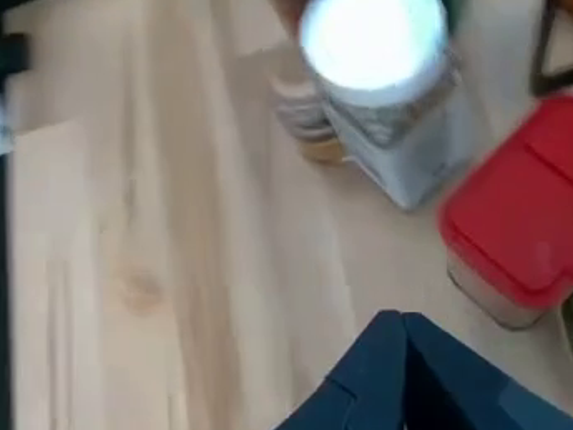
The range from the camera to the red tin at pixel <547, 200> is sixteen centimetres.
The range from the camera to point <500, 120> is twenty-six centimetres.
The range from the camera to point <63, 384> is twenty-nine centimetres.
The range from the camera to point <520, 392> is seven centimetres.
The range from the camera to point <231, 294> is twenty-seven centimetres.
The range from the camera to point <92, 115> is thirty-four centimetres.
